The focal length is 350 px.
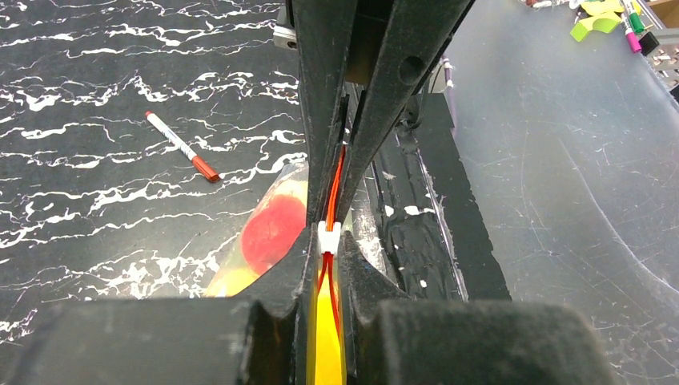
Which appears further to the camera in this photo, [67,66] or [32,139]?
[67,66]

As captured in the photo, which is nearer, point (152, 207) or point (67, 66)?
point (152, 207)

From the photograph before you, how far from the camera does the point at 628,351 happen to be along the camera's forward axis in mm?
373

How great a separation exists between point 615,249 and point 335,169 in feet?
1.500

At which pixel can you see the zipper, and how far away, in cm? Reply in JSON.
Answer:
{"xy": [338, 180], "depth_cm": 14.3}

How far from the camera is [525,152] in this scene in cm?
47.9

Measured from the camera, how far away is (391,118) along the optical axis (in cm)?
12.6

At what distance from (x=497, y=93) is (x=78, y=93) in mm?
606

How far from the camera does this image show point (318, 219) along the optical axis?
15.1cm

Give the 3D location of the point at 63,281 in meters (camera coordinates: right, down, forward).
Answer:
(-0.288, 0.092, 0.365)

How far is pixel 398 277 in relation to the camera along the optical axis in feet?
1.302

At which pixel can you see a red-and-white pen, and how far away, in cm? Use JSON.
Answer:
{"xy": [182, 146], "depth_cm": 44.1}

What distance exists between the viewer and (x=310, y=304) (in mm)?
90

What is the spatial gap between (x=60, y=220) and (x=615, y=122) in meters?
0.764

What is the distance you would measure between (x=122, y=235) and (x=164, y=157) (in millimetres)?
107

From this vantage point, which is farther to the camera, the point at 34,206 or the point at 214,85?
the point at 214,85

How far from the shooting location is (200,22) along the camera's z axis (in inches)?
21.55

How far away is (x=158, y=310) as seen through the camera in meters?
0.034

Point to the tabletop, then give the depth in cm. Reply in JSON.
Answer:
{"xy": [96, 201], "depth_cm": 40.6}

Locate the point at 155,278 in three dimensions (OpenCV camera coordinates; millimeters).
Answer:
(-192, 90, 372)
